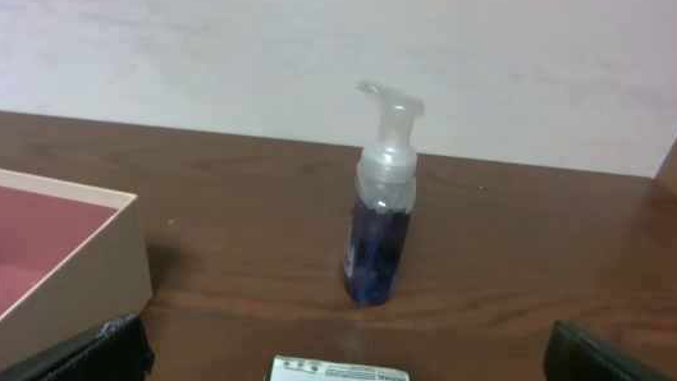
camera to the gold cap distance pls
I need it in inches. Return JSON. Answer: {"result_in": null}
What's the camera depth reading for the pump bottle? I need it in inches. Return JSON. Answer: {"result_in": 12.1}
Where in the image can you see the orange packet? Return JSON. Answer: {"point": null}
